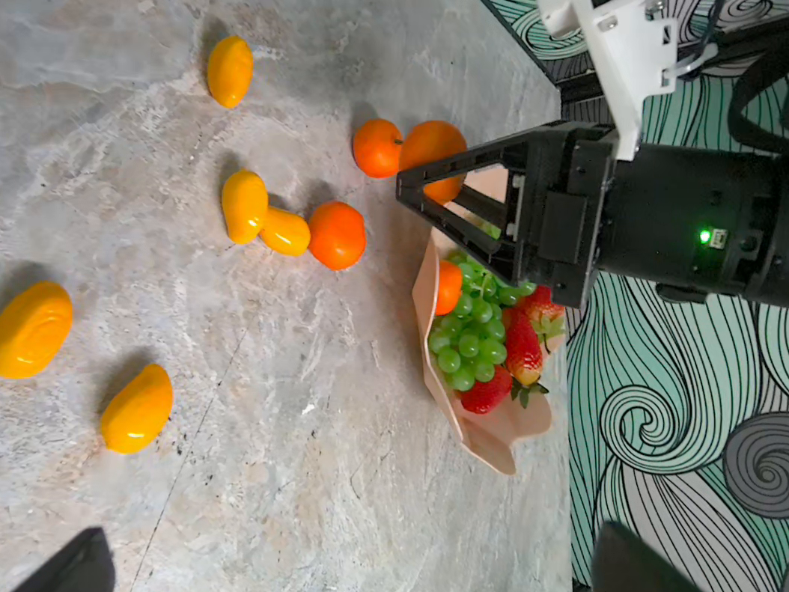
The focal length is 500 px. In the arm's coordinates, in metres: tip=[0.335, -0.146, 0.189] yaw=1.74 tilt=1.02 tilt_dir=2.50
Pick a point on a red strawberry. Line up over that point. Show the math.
Red strawberry: pixel (522, 342)
Going straight down, the gripper lands at: (26, 433)
Gap right in the picture ≈ 0.362 m
Gap up in the picture ≈ 0.033 m
Picture right, in the arm's axes = (cos(yaw), sin(yaw)) = (cos(1.74), sin(1.74)) = (-0.168, 0.986)
Picture up, in the arm's axes = (-sin(yaw), cos(yaw)) = (-0.986, -0.168)
Move = gap right * picture right + gap up * picture up = 0.362 * (-0.168, 0.986) + 0.033 * (-0.986, -0.168) = (-0.093, 0.351) m
Goal = tip + move = (0.335, -0.146) + (-0.093, 0.351) = (0.242, 0.205) m
Length of the move = sqrt((-0.093)^2 + 0.351^2) = 0.363 m
Lined up already (within 0.02 m)? 0.363 >= 0.02, so no
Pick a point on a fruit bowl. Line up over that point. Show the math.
Fruit bowl: pixel (487, 432)
Going straight down, the gripper lands at: (26, 433)
Gap right in the picture ≈ 0.347 m
Gap up in the picture ≈ -0.040 m
Picture right, in the arm's axes = (cos(yaw), sin(yaw)) = (cos(1.74), sin(1.74)) = (-0.168, 0.986)
Picture up, in the arm's axes = (-sin(yaw), cos(yaw)) = (-0.986, -0.168)
Move = gap right * picture right + gap up * picture up = 0.347 * (-0.168, 0.986) + (-0.040) * (-0.986, -0.168) = (-0.019, 0.349) m
Goal = tip + move = (0.335, -0.146) + (-0.019, 0.349) = (0.316, 0.203) m
Length of the move = sqrt((-0.019)^2 + 0.349^2) = 0.350 m
Lined up already (within 0.02 m)? 0.350 >= 0.02, so no
